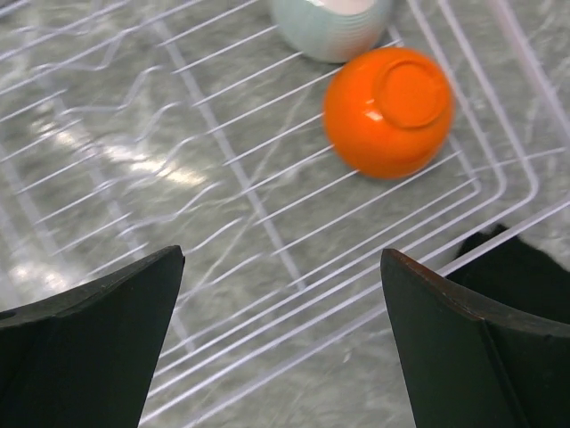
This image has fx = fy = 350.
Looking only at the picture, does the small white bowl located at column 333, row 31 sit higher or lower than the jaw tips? Higher.
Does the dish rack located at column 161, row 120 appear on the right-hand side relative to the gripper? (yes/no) No.
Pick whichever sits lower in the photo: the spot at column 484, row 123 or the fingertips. The fingertips.
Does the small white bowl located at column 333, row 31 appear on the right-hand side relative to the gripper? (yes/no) Yes.
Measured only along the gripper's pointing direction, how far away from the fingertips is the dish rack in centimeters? 19.3 cm.
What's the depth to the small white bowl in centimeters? 28.8 cm.
